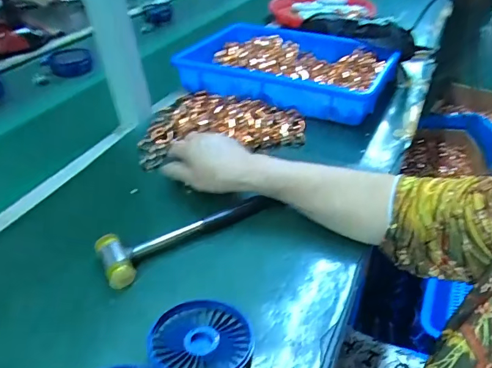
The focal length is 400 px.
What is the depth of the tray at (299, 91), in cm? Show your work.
Edge pixels: (172, 56), (379, 97)
True span ≈ 41.4 cm
Apparent span = sqrt((379 - 172)^2 + (97 - 56)^2) = 211 px
Depth = focal length * true span / apparent span = 400 * 41.4 / 211 = 78.5 cm
